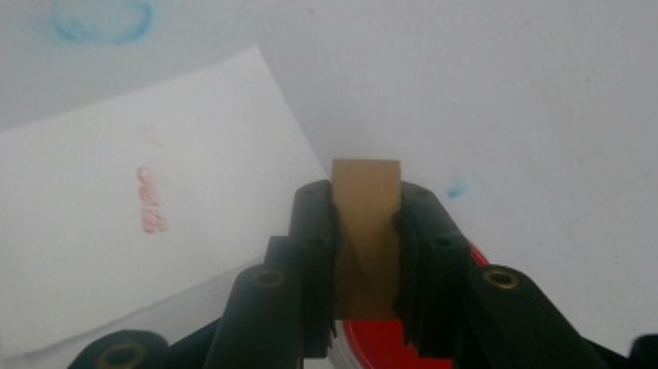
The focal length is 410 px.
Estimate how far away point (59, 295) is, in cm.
16.9
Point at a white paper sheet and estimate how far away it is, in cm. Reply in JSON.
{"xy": [128, 193], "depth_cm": 18.6}
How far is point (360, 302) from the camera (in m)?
0.095
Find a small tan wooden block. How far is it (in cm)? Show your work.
Pixel: (364, 186)
Edges: (366, 160), (366, 317)
Apparent span = 317 − 160 = 157 px
Real span ≈ 3.8 cm
Depth = focal length × real span ÷ apparent span = 410 × 3.8 ÷ 157 = 9.9 cm
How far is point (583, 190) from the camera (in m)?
0.232
